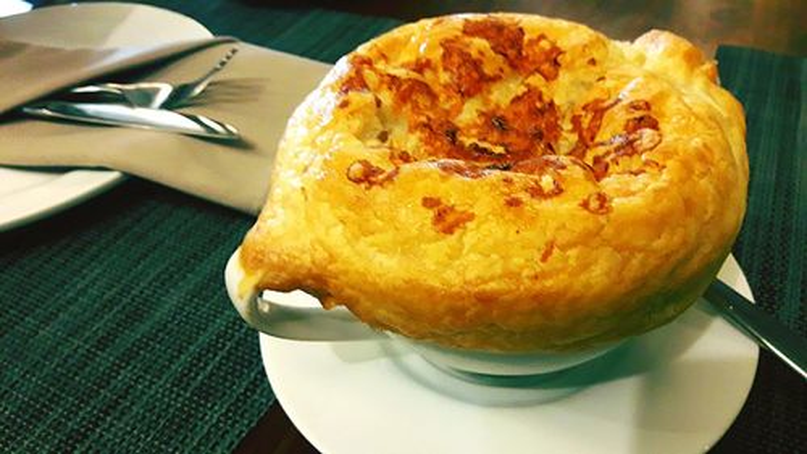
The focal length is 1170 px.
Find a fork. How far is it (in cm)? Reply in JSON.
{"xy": [155, 89], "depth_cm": 50.4}
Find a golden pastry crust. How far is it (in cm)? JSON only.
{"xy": [507, 184], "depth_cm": 32.5}
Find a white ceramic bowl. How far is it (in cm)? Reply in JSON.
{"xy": [347, 328], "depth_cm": 35.7}
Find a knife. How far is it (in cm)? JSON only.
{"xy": [134, 118], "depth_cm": 49.1}
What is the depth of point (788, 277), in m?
0.42
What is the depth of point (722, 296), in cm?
37.4
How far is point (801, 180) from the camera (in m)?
0.48
